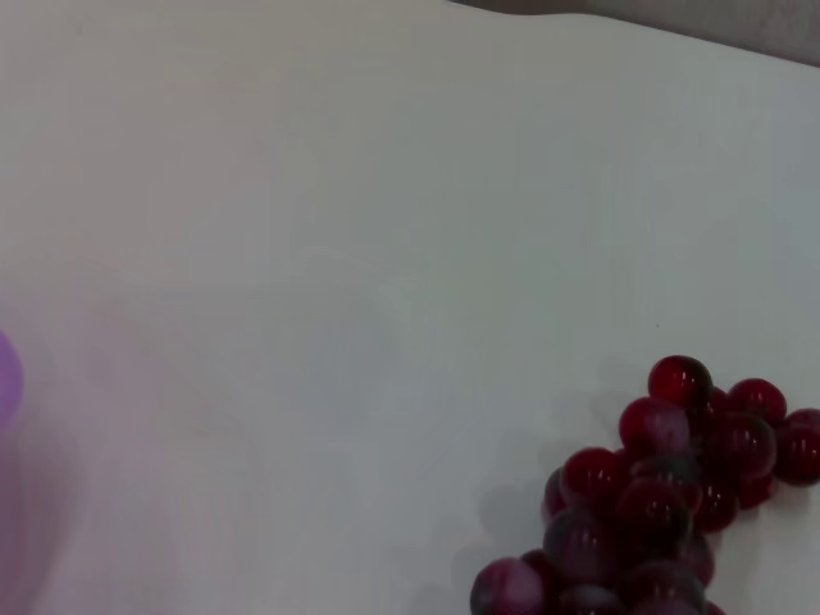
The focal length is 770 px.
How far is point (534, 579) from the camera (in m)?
0.19
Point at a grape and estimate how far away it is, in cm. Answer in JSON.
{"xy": [654, 426], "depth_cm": 22.0}
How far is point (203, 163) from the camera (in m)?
0.33
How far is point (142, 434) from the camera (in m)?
0.24
